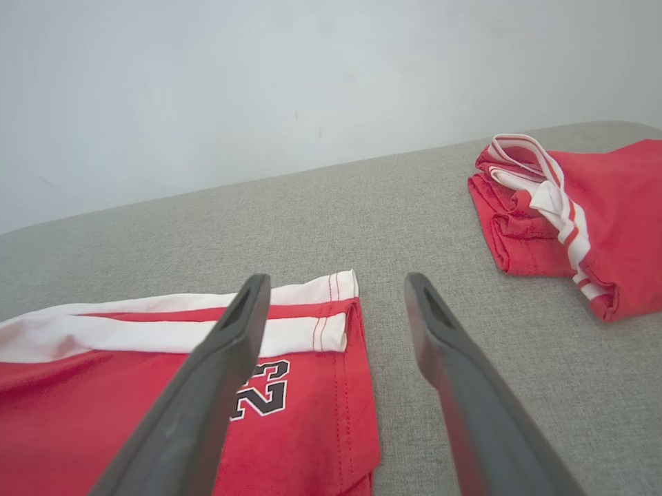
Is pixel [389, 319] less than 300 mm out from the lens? yes
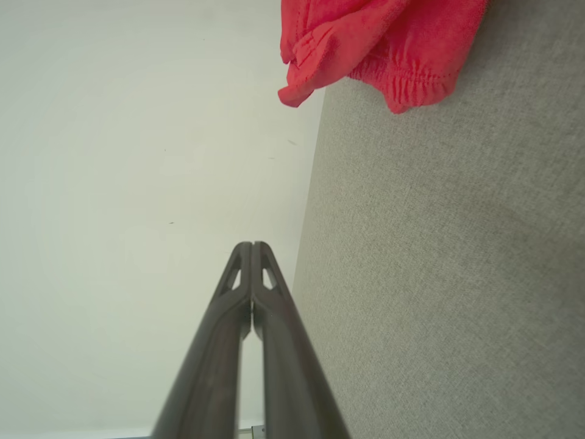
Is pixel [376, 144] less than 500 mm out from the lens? yes
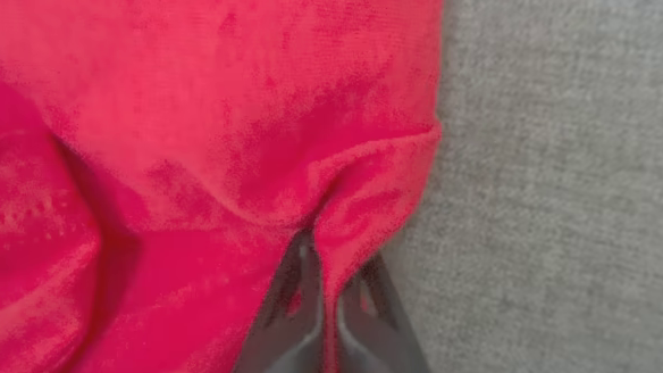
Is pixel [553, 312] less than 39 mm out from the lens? no
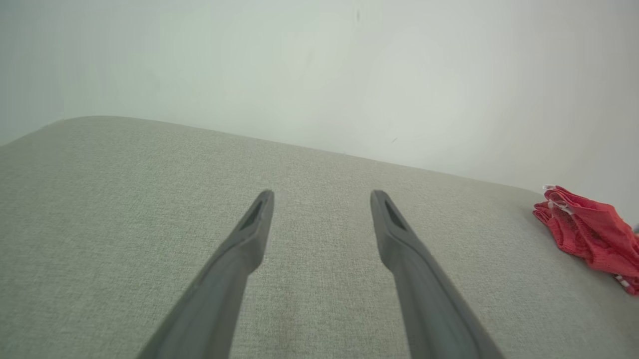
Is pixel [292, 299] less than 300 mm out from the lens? yes
